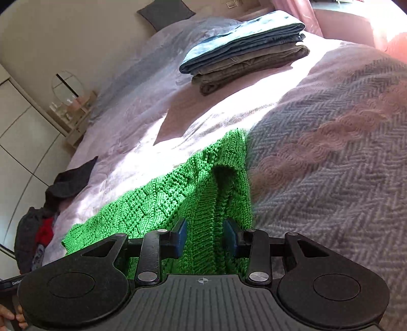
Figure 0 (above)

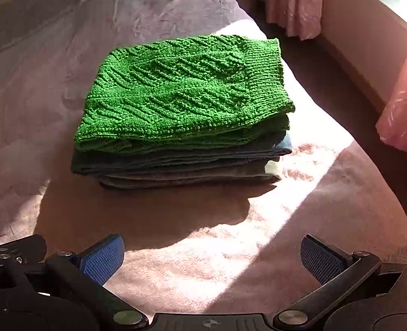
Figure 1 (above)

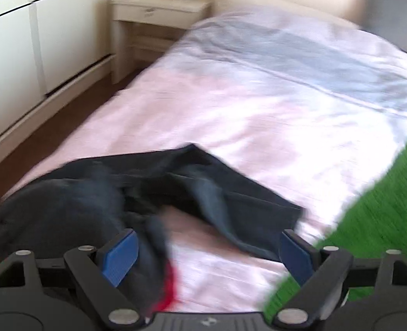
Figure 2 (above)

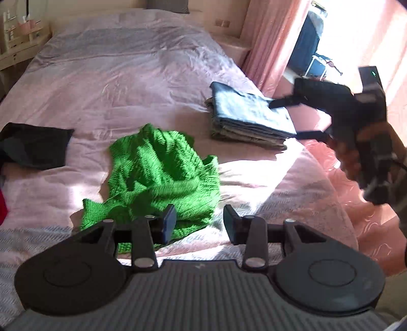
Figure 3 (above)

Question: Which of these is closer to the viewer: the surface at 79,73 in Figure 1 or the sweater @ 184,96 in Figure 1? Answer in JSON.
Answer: {"answer": "sweater @ 184,96 in Figure 1"}

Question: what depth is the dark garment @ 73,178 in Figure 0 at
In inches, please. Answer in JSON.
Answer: {"answer_in": 27.6}

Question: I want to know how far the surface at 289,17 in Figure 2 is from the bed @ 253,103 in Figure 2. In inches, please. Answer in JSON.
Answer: {"answer_in": 30.7}

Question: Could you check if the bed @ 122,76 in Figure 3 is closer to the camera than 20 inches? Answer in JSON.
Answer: {"answer": false}

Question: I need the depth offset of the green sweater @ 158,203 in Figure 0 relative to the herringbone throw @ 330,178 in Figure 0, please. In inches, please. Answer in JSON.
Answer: {"answer_in": 4.5}

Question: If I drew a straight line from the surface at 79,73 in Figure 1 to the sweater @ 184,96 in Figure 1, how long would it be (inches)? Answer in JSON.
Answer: {"answer_in": 17.0}

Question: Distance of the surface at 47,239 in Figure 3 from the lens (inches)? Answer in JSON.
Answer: {"answer_in": 12.0}

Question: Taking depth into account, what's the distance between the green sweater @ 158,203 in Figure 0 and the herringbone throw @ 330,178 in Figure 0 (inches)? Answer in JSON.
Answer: {"answer_in": 8.5}

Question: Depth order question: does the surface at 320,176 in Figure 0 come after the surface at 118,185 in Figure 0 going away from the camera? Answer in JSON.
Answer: {"answer": false}

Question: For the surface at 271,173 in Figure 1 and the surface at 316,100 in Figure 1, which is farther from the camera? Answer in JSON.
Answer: {"answer": "surface at 316,100 in Figure 1"}

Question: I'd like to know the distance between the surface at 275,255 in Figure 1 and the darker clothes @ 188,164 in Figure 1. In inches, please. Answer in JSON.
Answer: {"answer_in": 6.7}

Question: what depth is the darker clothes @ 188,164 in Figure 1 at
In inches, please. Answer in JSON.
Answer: {"answer_in": 15.2}

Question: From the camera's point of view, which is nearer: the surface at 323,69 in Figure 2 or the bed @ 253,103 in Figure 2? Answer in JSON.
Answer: {"answer": "bed @ 253,103 in Figure 2"}

